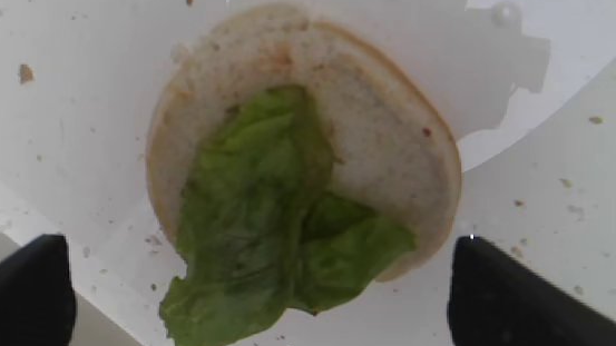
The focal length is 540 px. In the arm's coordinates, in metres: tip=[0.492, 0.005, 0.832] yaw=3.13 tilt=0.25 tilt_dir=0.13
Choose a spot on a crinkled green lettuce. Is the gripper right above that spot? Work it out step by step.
Crinkled green lettuce: pixel (257, 213)
Where the gripper would land: (286, 213)
Gap right in the image ≈ -0.008 m
Gap up in the image ≈ 0.000 m
Image right, in the arm's axes = (cos(yaw), sin(yaw)) = (cos(3.13), sin(3.13)) = (-1.000, 0.012)
Image up, in the arm's axes = (-sin(yaw), cos(yaw)) = (-0.012, -1.000)
Move = gap right × image right + gap up × image up = -0.008 × (-1.000, 0.012) + 0.000 × (-0.012, -1.000) = (0.008, 0.000) m
Target = tip + move = (0.492, 0.005) + (0.008, 0.000) = (0.500, 0.005) m
Length of the move = √(0.008² + 0.000²) = 0.008 m
Lined up (within 0.02 m)? 0.008 < 0.02, so yes
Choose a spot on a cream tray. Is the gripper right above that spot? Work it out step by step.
Cream tray: pixel (71, 11)
Where the gripper would land: (286, 213)
Gap right in the image ≈ -0.070 m
Gap up in the image ≈ 0.045 m
Image right, in the arm's axes = (cos(yaw), sin(yaw)) = (cos(3.13), sin(3.13)) = (-1.000, 0.012)
Image up, in the arm's axes = (-sin(yaw), cos(yaw)) = (-0.012, -1.000)
Move = gap right × image right + gap up × image up = -0.070 × (-1.000, 0.012) + 0.045 × (-0.012, -1.000) = (0.069, -0.046) m
Target = tip + move = (0.492, 0.005) + (0.069, -0.046) = (0.561, -0.041) m
Length of the move = √(0.069² + (-0.046)²) = 0.083 m
Lined up (within 0.02 m)? 0.083 ≥ 0.02, so no
